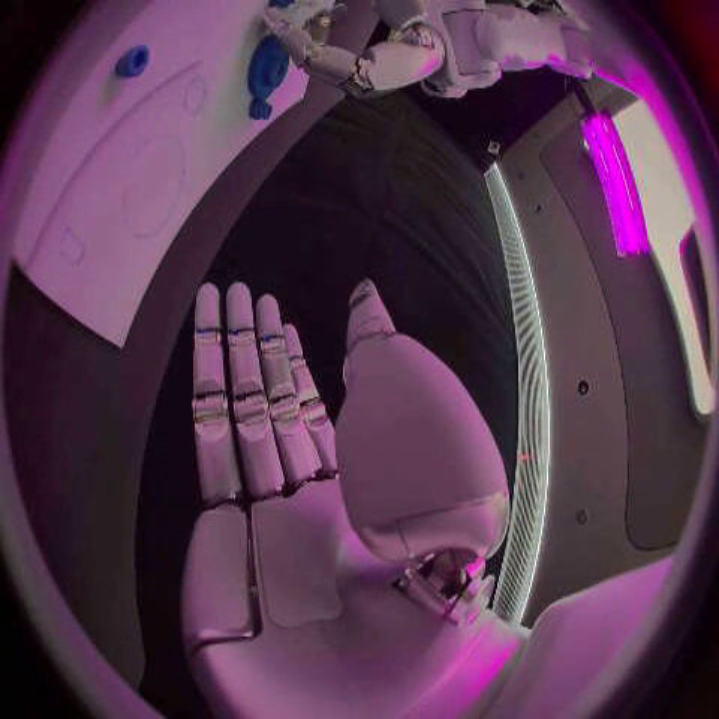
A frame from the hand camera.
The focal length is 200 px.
(1) what depth is point (214, 181) at
Solution: 6.0in
(2) Checking: how far is point (231, 156) from my camera right now?
Solution: 6.1in
(3) What is the distance between point (214, 181) and point (231, 156), measured point to point?
Solution: 1.3in
